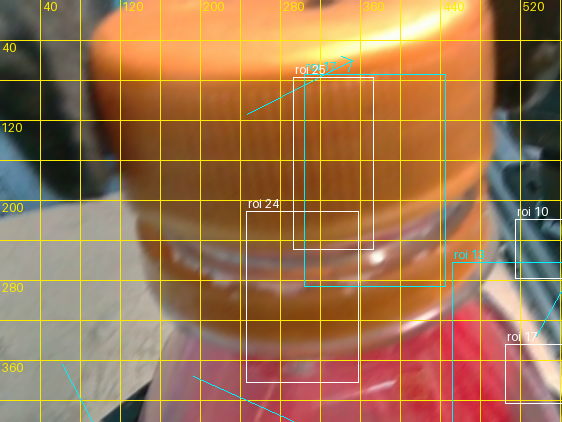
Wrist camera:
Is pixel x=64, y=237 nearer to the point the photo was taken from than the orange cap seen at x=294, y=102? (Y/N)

N

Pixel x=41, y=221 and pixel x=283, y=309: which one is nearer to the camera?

The nearer to the camera, of pixel x=41, y=221 and pixel x=283, y=309, is pixel x=283, y=309.

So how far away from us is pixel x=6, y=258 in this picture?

In this image, the depth of pixel x=6, y=258 is roughly 63.7 cm.

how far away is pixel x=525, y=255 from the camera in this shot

By my estimate, pixel x=525, y=255 is 42.9 cm from the camera.

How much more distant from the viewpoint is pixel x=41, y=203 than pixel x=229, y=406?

The additional distance from the camera to pixel x=41, y=203, beyond pixel x=229, y=406, is 73.3 cm.

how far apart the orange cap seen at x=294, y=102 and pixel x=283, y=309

distance from the orange cap seen at x=294, y=102 to pixel x=283, y=309 is roughly 2.0 cm

